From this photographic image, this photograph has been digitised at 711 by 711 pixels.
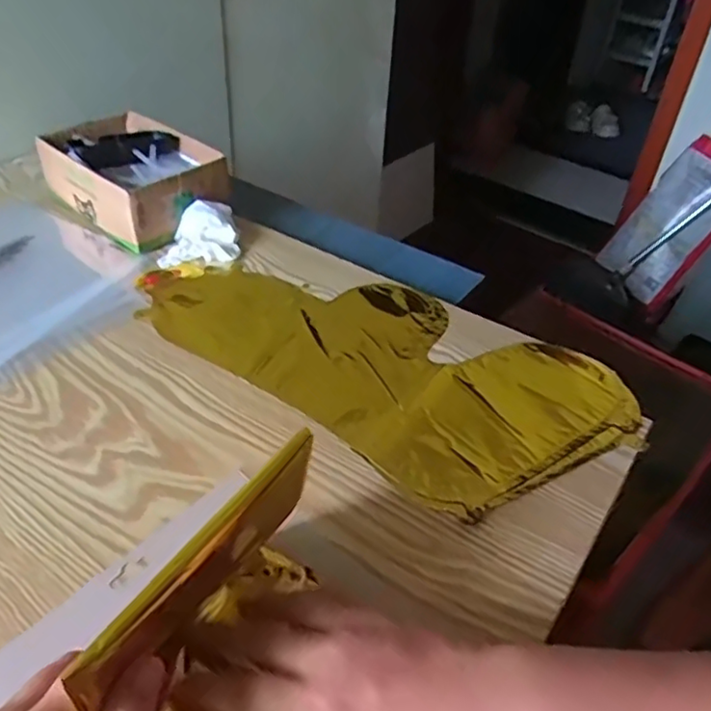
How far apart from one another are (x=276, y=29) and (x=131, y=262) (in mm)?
1107

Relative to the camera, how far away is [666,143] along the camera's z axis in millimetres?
2203

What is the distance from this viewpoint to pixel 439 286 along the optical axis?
2.349ft

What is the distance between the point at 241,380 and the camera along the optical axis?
1.726 ft

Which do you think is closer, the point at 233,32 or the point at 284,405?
the point at 284,405

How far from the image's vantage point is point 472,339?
1.896ft

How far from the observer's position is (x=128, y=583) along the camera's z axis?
38.3 centimetres

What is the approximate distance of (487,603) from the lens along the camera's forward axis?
0.380m

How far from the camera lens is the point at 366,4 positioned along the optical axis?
4.613 feet

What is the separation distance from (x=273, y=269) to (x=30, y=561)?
0.361 meters

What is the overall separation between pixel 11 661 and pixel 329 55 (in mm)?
1535

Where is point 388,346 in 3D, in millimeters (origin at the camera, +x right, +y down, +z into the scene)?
(29, -8, 562)

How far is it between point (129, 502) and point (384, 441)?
0.183 meters

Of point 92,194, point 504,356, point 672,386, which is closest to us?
point 504,356

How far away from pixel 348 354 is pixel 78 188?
369mm

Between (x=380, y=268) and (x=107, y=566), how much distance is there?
449 mm

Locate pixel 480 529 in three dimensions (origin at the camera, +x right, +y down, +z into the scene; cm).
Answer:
(8.2, 11.5, 42.1)

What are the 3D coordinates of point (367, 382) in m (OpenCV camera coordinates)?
(0.010, 0.022, 0.522)

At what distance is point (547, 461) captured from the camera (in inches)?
18.43

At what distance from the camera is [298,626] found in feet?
1.037

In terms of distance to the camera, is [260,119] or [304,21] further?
[260,119]

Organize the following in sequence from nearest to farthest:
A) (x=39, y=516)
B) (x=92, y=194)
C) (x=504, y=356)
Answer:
(x=39, y=516)
(x=504, y=356)
(x=92, y=194)

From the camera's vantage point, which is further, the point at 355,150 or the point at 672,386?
the point at 355,150
